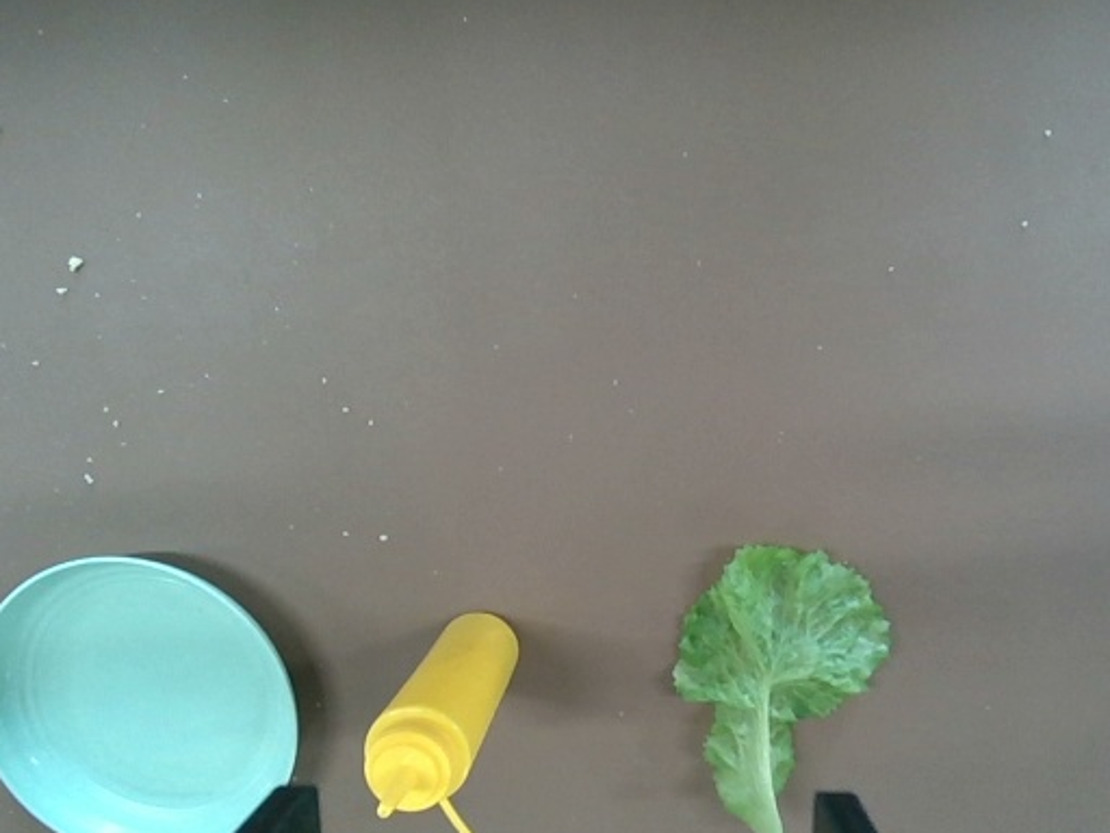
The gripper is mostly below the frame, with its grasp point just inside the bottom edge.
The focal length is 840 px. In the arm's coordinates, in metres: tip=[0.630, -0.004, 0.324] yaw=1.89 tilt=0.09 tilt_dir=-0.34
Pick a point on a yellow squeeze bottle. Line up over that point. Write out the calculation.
Yellow squeeze bottle: at (423, 740)
Where the gripper would land: (634, 506)
Error right in the picture ≈ -0.085 m
Error up in the picture ≈ -0.073 m
Picture right, in the arm's axes = (cos(yaw), sin(yaw)) = (cos(1.89), sin(1.89)) = (-0.314, 0.949)
Picture up, in the arm's axes = (-sin(yaw), cos(yaw)) = (-0.949, -0.314)
Move = error right × picture right + error up × picture up = -0.085 × (-0.314, 0.949) + (-0.073) × (-0.949, -0.314) = (0.096, -0.058) m
Goal = tip + move = (0.630, -0.004) + (0.096, -0.058) = (0.726, -0.062) m
Distance to move = √(0.096² + (-0.058)²) = 0.112 m
Already lined up (within 0.02 m)? 0.112 ≥ 0.02, so no
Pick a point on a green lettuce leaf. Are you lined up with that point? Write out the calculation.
Green lettuce leaf: at (785, 636)
Where the gripper would land: (634, 506)
Error right in the picture ≈ 0.085 m
Error up in the picture ≈ -0.072 m
Picture right, in the arm's axes = (cos(yaw), sin(yaw)) = (cos(1.89), sin(1.89)) = (-0.314, 0.949)
Picture up, in the arm's axes = (-sin(yaw), cos(yaw)) = (-0.949, -0.314)
Move = error right × picture right + error up × picture up = 0.085 × (-0.314, 0.949) + (-0.072) × (-0.949, -0.314) = (0.042, 0.103) m
Goal = tip + move = (0.630, -0.004) + (0.042, 0.103) = (0.672, 0.099) m
Distance to move = √(0.042² + 0.103²) = 0.111 m
Lined up (within 0.02 m)? 0.111 ≥ 0.02, so no
